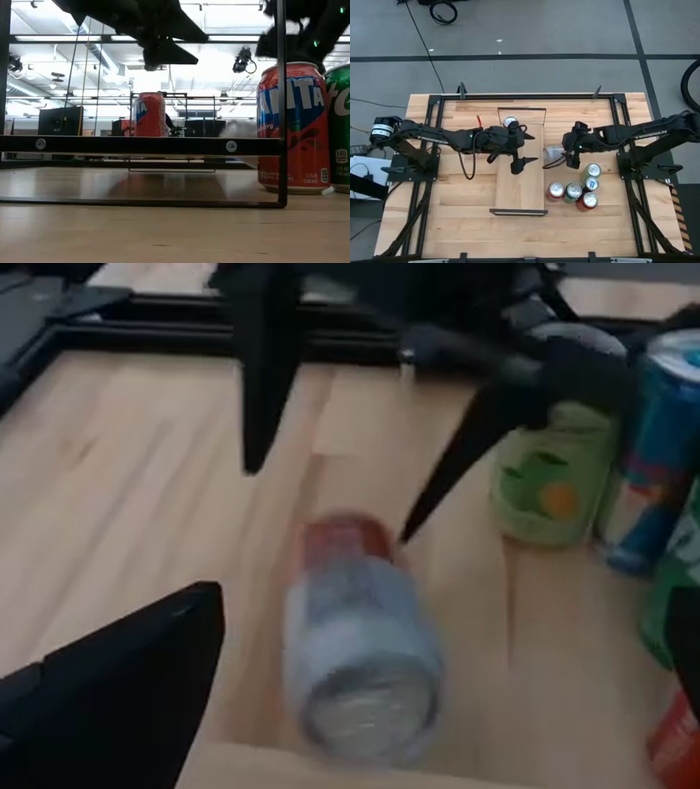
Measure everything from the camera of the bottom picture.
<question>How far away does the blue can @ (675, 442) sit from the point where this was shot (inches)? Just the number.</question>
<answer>11.6</answer>
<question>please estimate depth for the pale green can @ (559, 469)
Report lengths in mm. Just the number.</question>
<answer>332</answer>
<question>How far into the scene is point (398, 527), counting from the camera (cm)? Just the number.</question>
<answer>40.3</answer>
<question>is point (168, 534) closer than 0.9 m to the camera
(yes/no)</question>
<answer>Yes.</answer>
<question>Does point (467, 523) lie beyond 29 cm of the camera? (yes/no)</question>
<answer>Yes.</answer>
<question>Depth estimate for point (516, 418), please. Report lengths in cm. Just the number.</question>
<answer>22.8</answer>
